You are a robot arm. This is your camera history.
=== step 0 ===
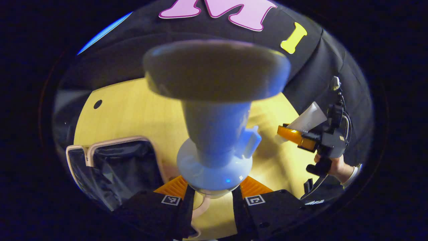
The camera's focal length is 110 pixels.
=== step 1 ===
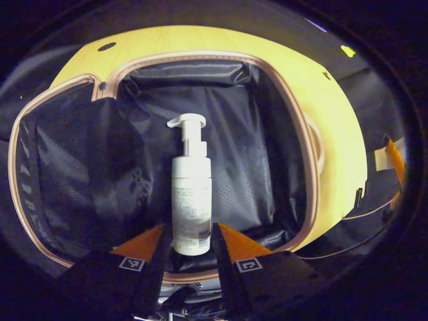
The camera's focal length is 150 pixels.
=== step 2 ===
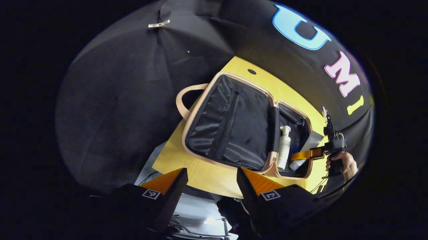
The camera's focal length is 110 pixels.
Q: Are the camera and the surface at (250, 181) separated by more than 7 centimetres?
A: yes
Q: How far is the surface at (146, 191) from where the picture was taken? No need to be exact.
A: It's roughly 6 centimetres from the lens.
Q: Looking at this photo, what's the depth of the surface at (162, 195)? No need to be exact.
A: About 6 centimetres from the camera.
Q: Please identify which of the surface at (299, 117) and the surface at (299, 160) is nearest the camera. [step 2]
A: The surface at (299, 160) is in front.
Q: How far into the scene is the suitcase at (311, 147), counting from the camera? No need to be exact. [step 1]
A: The depth is 15 centimetres.
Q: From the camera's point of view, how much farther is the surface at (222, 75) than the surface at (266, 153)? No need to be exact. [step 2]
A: by 7 centimetres
